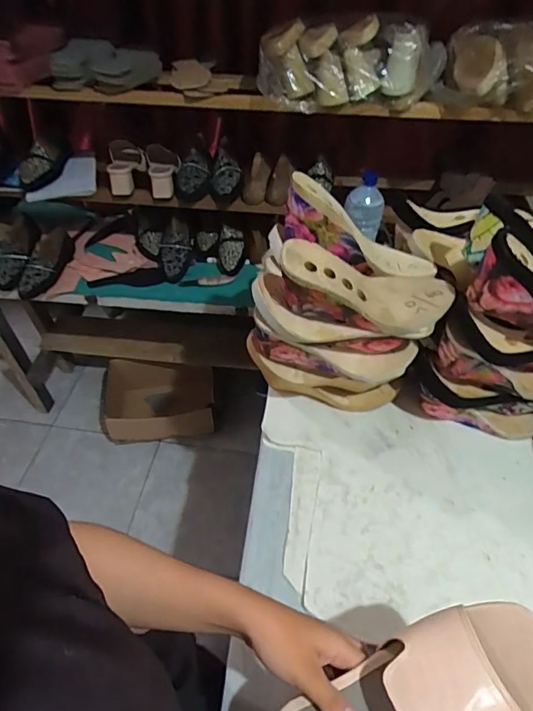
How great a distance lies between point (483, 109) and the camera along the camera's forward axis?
83.2 cm

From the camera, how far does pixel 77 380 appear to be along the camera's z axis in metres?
1.680

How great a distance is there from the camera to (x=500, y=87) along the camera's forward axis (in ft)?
2.555

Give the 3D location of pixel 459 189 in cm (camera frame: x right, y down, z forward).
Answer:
(46.6, -40.0, 108.7)

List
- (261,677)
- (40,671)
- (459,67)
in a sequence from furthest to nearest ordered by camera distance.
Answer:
(459,67)
(261,677)
(40,671)

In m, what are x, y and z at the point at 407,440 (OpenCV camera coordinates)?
(0.225, 0.135, 0.720)

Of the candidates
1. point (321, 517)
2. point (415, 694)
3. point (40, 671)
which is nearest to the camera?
point (40, 671)

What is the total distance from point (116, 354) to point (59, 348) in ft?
0.609

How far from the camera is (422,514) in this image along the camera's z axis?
0.639 meters

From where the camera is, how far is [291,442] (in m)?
0.703

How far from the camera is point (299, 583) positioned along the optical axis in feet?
1.874

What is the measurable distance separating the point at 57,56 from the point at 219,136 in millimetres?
392

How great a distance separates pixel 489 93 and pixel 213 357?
3.434 ft

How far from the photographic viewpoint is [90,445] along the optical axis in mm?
1522

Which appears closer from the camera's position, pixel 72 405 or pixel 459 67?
pixel 459 67

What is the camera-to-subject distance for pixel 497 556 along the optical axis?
1.964 ft

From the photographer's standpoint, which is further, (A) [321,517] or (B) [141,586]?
(A) [321,517]

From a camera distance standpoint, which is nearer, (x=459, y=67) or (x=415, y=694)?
(x=415, y=694)

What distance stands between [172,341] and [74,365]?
456 millimetres

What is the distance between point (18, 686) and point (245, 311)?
3.266 ft

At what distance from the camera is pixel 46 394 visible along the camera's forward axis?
1.545m

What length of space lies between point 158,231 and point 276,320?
0.768 m

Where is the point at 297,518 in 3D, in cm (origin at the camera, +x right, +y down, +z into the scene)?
(4.3, 22.7, 62.8)
